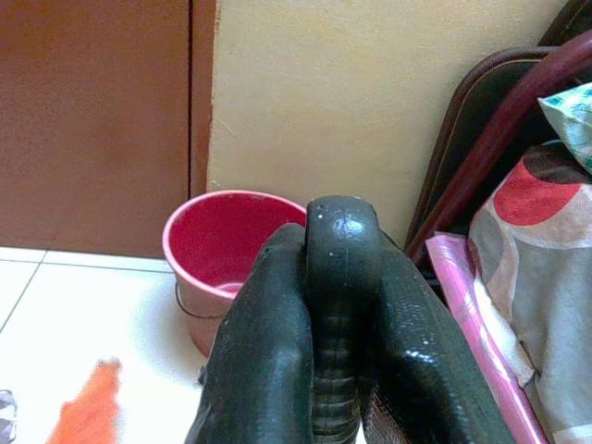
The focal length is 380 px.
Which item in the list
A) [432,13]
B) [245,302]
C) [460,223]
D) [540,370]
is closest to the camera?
[245,302]

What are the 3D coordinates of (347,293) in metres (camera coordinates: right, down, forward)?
(0.008, 0.013, 0.063)

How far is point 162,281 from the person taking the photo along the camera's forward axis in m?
0.886

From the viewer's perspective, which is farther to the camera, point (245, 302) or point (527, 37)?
point (527, 37)

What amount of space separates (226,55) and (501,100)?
453 mm

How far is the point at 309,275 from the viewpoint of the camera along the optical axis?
2.51 inches

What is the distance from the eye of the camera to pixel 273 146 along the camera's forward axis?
0.719 meters

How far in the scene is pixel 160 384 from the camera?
28.49 inches

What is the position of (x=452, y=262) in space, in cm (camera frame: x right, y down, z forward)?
(27.1, 7.8, 64.9)

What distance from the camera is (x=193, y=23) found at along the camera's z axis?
57.3 centimetres

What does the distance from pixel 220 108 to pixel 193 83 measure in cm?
6.1

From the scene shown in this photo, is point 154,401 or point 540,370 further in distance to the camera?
point 154,401

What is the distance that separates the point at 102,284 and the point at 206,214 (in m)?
0.327

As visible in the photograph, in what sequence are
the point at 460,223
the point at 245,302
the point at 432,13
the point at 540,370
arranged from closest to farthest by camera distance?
the point at 245,302 → the point at 540,370 → the point at 432,13 → the point at 460,223

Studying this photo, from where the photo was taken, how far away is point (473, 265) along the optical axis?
643 millimetres

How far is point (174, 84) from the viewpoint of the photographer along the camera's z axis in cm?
64.1

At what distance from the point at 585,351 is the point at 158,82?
0.728 m

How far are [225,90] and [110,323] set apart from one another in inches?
21.54

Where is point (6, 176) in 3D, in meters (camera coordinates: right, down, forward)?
(-0.586, -0.083, 0.743)

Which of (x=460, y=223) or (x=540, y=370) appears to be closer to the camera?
(x=540, y=370)

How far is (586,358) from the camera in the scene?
1.440 feet

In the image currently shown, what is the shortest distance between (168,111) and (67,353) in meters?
0.519

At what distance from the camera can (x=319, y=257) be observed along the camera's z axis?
0.063 meters
